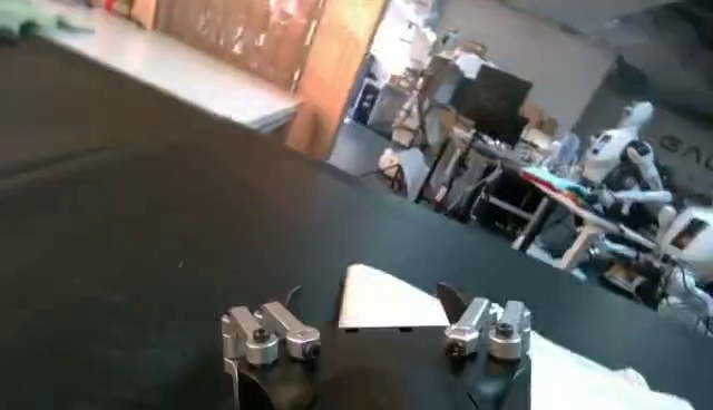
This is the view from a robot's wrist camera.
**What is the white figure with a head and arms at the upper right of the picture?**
It looks like a humanoid robot.

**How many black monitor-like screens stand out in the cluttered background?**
There is one black screen that stands out.

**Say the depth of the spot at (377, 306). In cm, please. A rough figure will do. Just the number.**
28

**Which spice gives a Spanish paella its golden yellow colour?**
Saffron

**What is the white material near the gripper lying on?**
It is lying on a dark, flat surface.

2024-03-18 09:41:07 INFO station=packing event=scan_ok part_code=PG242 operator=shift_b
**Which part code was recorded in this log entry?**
PG242

